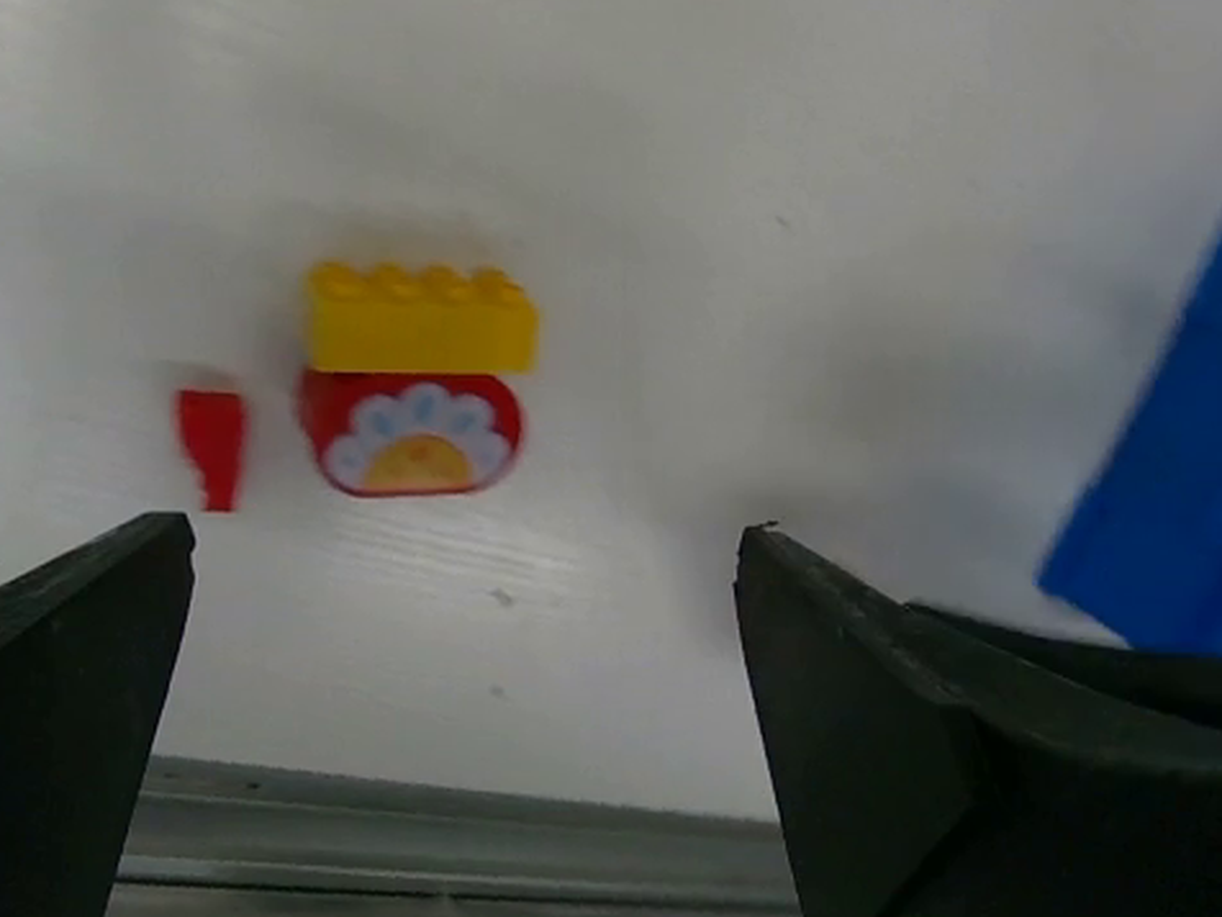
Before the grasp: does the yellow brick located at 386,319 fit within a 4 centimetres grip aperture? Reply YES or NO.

YES

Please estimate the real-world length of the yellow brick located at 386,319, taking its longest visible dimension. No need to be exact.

Based on the photo, the length of the yellow brick located at 386,319 is estimated at 6 centimetres.

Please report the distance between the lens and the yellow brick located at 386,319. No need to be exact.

Measured from the camera, the yellow brick located at 386,319 is 27 centimetres away.

